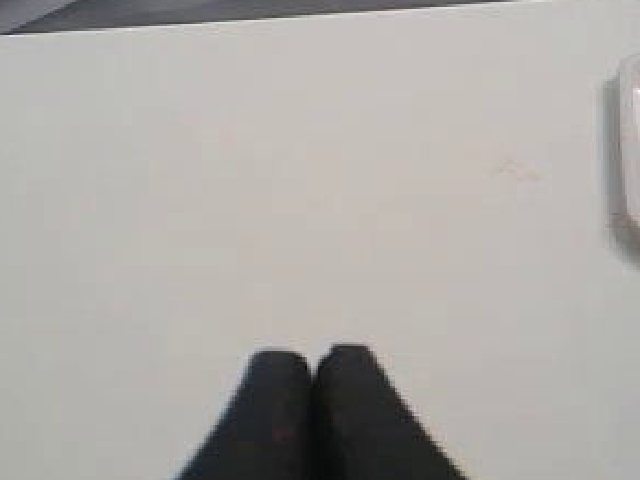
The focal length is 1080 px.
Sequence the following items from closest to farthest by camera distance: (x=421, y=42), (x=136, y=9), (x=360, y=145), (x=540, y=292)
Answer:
(x=540, y=292)
(x=360, y=145)
(x=421, y=42)
(x=136, y=9)

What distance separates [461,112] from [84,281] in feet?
0.721

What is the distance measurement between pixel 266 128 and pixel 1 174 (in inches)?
5.31

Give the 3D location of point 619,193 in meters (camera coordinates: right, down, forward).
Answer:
(0.136, -0.021, 0.492)

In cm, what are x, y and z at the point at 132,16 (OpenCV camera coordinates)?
(-20.6, -24.5, 116.9)

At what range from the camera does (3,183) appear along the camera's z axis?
525 mm

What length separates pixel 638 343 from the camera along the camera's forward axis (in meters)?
0.410

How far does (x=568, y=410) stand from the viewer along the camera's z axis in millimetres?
382

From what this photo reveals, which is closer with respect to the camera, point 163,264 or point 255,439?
point 255,439

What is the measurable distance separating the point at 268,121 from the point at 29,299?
17.2 cm

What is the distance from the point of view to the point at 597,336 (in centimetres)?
41.3

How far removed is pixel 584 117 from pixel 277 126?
157mm

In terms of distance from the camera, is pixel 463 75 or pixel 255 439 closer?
pixel 255 439

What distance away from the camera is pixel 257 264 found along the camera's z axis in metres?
0.460

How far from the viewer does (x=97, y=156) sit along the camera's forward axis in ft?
1.772

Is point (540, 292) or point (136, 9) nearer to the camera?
point (540, 292)

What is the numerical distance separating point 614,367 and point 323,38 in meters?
0.316

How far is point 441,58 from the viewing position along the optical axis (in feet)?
2.019

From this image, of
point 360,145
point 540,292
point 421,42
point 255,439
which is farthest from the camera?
point 421,42

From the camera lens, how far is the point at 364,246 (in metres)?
0.467

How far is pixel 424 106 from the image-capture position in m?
0.570

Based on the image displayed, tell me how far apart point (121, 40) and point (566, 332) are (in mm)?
360

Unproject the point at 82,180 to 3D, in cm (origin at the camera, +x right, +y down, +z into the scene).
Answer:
(-11.6, -2.9, 52.3)
